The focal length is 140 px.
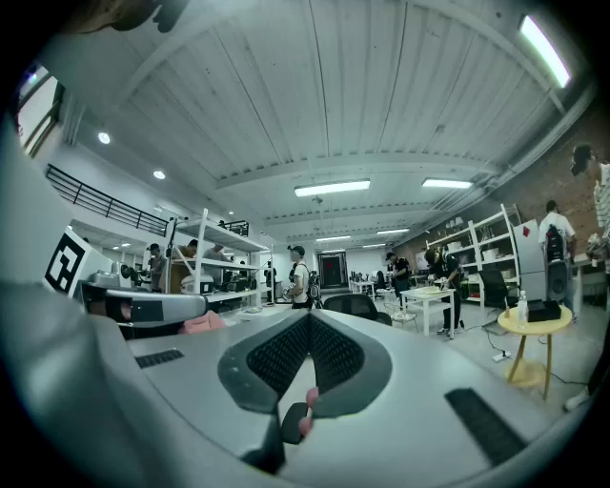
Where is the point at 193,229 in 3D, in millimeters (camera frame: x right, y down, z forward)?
(-1545, -142, 1624)

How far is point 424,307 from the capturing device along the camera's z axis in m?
1.580

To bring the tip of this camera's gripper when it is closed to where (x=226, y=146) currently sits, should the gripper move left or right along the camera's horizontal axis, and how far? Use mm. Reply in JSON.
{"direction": "left", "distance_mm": 1140}

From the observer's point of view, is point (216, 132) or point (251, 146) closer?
point (216, 132)

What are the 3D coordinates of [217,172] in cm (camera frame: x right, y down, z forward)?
(-156.2, -117.3, 211.0)

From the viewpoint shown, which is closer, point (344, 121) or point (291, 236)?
point (344, 121)

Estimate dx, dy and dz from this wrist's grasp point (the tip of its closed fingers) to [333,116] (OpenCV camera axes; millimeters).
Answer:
(299, -1501, 1265)

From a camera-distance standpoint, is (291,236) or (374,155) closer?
(374,155)

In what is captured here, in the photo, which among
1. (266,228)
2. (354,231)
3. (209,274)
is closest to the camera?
(209,274)

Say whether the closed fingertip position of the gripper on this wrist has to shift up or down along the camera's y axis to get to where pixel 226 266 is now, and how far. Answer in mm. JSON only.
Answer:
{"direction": "down", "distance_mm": 321}

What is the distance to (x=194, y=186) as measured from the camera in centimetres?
217.5

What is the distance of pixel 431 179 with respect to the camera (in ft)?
6.165

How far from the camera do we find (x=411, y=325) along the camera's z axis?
2.418 meters

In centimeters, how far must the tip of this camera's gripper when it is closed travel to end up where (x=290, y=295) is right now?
200.0

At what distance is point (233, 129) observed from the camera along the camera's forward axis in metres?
1.410

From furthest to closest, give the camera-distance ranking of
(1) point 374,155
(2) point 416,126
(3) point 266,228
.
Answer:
1. (3) point 266,228
2. (1) point 374,155
3. (2) point 416,126

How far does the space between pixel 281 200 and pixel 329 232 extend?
98.25 inches

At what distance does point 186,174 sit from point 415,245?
269.94 inches

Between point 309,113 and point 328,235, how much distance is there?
4135mm

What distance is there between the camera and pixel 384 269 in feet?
18.190

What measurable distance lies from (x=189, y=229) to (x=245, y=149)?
4.464 ft

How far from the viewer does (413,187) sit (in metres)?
2.740

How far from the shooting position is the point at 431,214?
3840mm

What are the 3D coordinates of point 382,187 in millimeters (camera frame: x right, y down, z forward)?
(1609, -1138, 2807)

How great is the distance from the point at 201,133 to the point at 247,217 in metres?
2.291

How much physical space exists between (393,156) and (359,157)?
534mm

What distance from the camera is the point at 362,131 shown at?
1.546 meters
